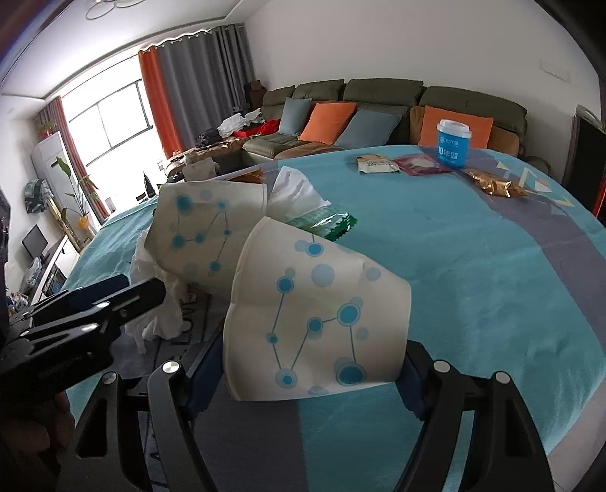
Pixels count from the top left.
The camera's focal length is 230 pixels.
the worktop at column 492, row 265 depth value ... 147 millimeters
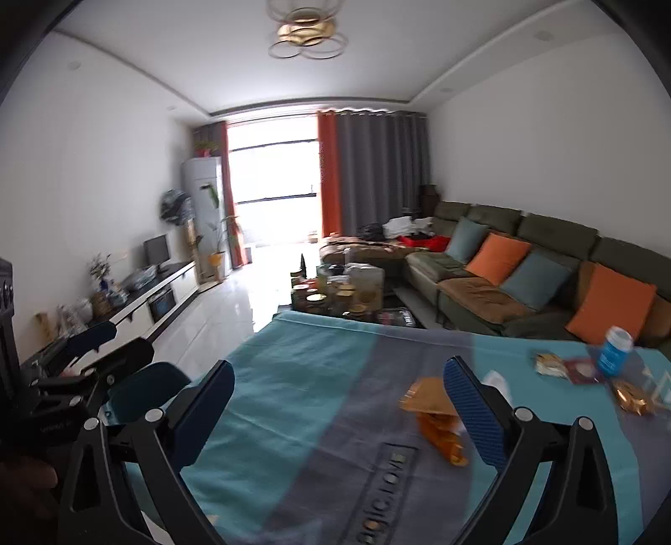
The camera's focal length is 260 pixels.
the bin at column 142, row 390 depth value ... 413 millimeters
